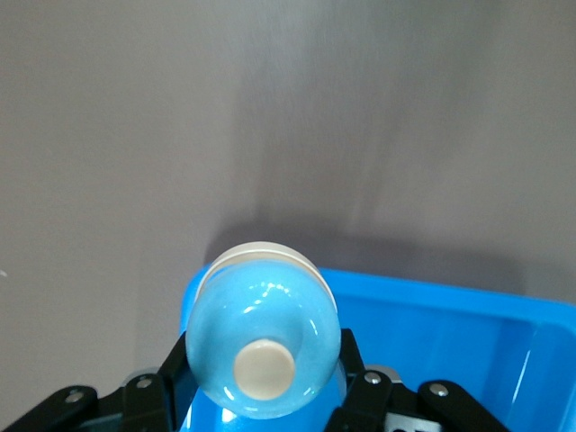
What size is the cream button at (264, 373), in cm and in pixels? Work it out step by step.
Actual span ≈ 2.0 cm
Endpoints: (264, 339), (264, 400)
Apparent span = 400 - 339 = 61 px
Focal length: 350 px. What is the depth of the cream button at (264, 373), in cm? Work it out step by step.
Depth = focal length * actual span / apparent span = 350 * 2.0 / 61 = 11.5 cm
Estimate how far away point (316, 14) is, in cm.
20.6
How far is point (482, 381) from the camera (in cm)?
25.1
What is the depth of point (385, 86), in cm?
21.4
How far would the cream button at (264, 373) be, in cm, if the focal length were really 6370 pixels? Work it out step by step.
Depth = focal length * actual span / apparent span = 6370 * 2.0 / 61 = 208.9 cm
